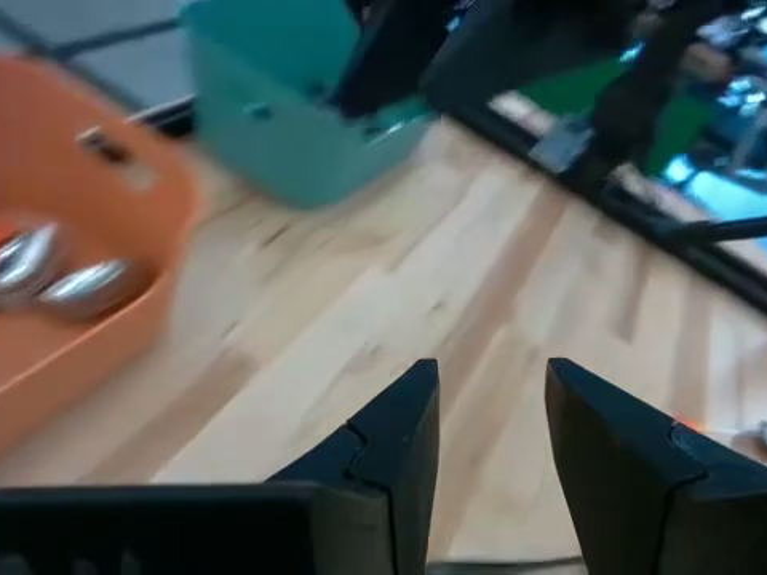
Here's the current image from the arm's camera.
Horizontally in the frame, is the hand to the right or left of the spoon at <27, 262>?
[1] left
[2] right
[2]
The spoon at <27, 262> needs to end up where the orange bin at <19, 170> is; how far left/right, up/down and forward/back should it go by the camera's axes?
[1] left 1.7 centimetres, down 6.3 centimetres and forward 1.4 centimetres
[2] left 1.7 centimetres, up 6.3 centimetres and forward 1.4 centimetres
[2]
